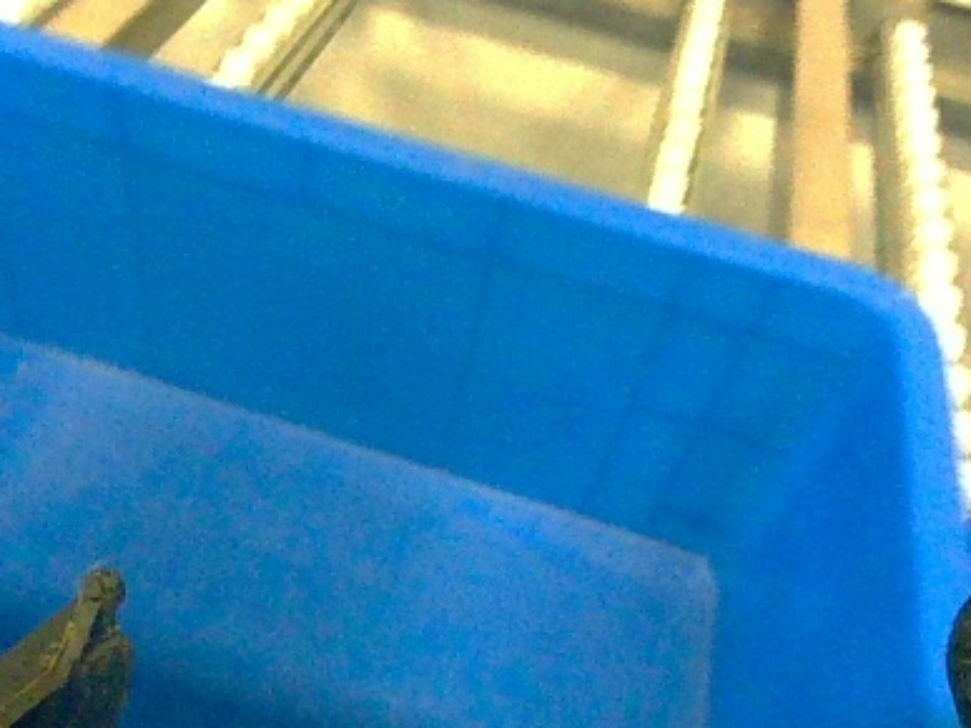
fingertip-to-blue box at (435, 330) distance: 0.28 metres.
